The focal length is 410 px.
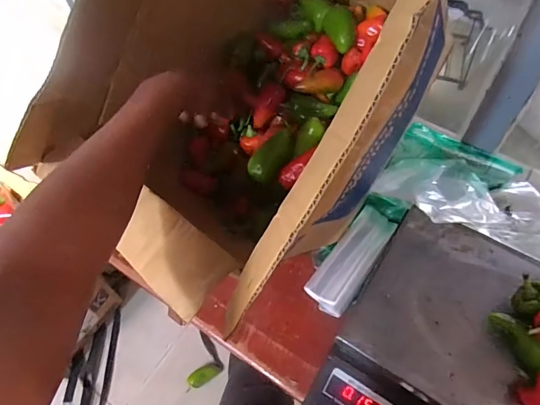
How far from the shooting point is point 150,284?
1.294 feet

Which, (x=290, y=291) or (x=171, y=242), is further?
(x=290, y=291)

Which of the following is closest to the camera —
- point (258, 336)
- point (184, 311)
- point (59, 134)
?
point (184, 311)

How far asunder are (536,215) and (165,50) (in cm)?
62.9

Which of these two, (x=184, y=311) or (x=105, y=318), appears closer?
(x=184, y=311)

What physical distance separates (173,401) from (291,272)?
22.43 inches

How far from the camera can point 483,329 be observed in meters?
0.479

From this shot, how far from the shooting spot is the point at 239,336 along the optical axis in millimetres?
598

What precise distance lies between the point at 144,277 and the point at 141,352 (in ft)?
2.360

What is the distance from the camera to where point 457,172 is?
2.171ft

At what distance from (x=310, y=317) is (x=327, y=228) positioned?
0.149 metres

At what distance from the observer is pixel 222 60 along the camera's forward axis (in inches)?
23.74

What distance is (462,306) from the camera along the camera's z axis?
1.630ft

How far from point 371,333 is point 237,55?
435 mm

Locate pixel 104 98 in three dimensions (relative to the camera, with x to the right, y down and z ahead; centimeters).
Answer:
(-19.4, -12.2, 47.8)

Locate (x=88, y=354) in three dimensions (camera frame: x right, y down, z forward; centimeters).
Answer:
(-45.4, 38.0, 101.6)

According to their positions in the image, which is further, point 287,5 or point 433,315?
point 287,5

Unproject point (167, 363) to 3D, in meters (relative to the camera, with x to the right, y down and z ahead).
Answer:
(-0.256, 0.403, 1.018)

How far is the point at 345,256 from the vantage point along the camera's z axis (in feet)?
2.101

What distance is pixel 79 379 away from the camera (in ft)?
3.230

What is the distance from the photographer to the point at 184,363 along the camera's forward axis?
102.0 centimetres

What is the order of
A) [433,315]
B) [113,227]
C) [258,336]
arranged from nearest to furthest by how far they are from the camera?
[113,227]
[433,315]
[258,336]

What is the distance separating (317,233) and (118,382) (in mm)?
736
